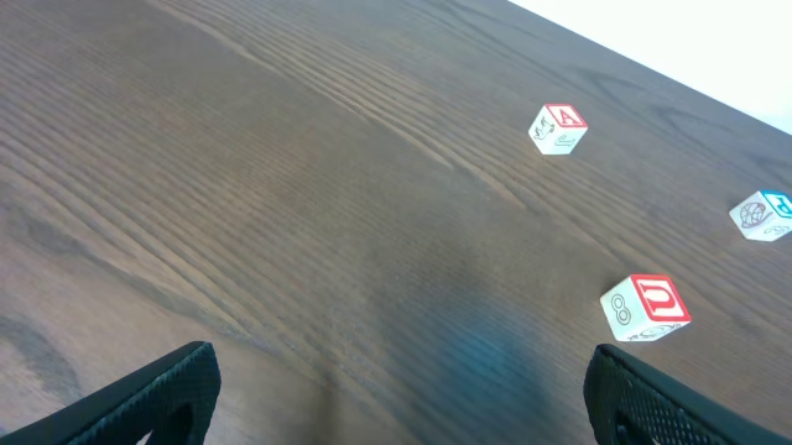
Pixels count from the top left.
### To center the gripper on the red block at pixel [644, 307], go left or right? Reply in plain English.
To center on the red block at pixel [644, 307], the arm must translate right.

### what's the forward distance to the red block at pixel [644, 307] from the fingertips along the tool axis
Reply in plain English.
The forward distance from the fingertips along the tool axis to the red block at pixel [644, 307] is 0.115 meters.

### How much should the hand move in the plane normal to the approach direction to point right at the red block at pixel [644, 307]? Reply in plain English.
The alignment correction needed for the red block at pixel [644, 307] in the gripper's own frame is 0.142 meters right and 0.072 meters down.

